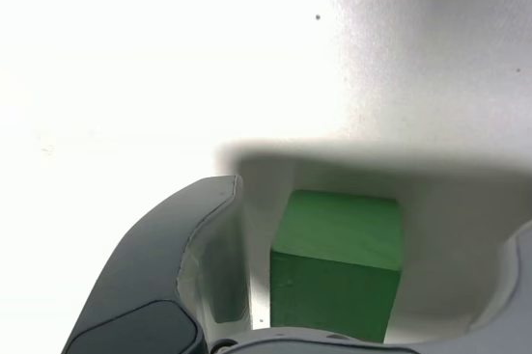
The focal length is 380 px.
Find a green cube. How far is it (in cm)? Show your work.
Pixel: (336, 250)
Edges: (272, 255), (400, 273)
Apparent size = √((400 − 272)² + (273 − 255)²) = 129 px
Real size ≈ 3.8 cm
Depth = focal length × real size ÷ apparent size = 380 × 3.8 ÷ 129 = 11.2 cm
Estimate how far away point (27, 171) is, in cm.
18.8
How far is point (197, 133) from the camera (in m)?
0.147
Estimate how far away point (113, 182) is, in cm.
17.5
